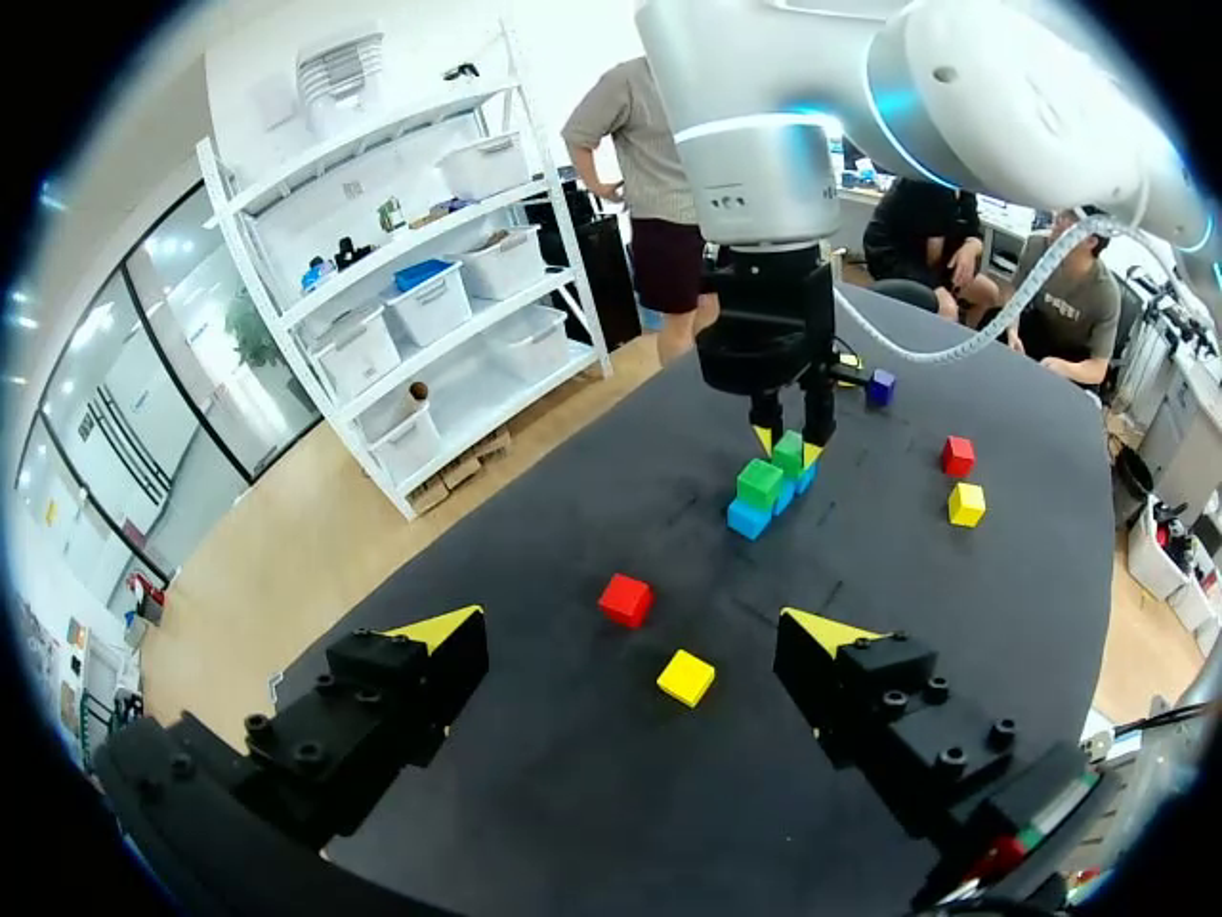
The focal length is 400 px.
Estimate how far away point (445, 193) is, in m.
1.343
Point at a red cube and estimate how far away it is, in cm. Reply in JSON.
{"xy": [625, 600], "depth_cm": 30.3}
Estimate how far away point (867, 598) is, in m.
0.283
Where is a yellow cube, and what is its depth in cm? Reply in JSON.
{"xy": [684, 679], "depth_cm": 25.1}
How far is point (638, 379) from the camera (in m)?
1.840
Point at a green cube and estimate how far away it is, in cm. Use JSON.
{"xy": [760, 478], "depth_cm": 32.3}
